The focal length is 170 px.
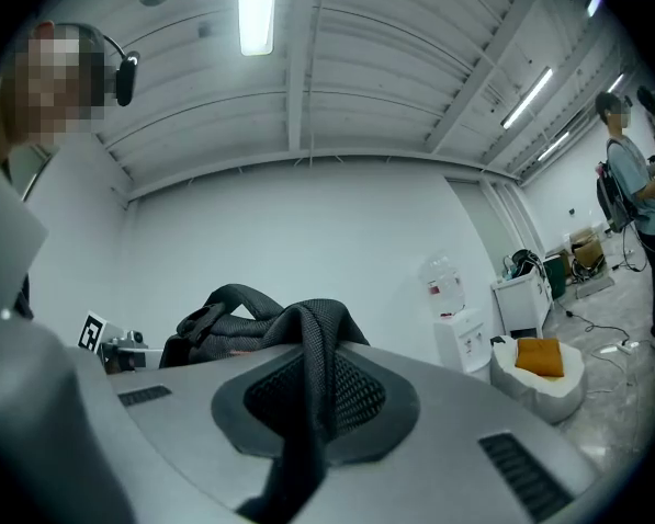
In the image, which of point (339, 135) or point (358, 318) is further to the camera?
point (339, 135)

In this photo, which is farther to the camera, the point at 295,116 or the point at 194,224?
the point at 194,224

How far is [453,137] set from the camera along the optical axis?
1.85 meters

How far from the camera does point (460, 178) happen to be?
2421 millimetres

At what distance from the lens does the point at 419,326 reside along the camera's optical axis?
50.11 inches

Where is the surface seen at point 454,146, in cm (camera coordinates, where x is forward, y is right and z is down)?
(203.6, 214.2, -192.0)

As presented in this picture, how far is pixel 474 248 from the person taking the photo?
1.72 metres

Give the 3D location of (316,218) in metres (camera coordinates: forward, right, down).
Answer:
(1.459, -0.098, -0.392)

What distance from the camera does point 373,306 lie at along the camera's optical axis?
127.4 centimetres

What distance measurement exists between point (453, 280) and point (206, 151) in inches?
97.94

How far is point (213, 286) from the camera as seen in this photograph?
3.691ft

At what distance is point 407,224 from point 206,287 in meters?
1.95

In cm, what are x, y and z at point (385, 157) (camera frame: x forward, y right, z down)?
(191.6, 77.9, -138.3)

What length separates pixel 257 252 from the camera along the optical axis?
1.27 metres

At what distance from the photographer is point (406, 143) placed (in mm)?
1862

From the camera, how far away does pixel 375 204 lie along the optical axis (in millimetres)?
1629

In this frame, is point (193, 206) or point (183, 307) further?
point (193, 206)

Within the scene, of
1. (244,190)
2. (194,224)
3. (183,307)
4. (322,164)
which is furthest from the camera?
(322,164)

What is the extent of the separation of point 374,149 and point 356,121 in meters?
0.39

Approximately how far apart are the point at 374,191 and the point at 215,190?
168.4cm

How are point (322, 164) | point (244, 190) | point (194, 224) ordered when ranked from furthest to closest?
point (322, 164), point (244, 190), point (194, 224)

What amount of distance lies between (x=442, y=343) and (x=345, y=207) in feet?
4.86

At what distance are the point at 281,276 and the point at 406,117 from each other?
2270 mm
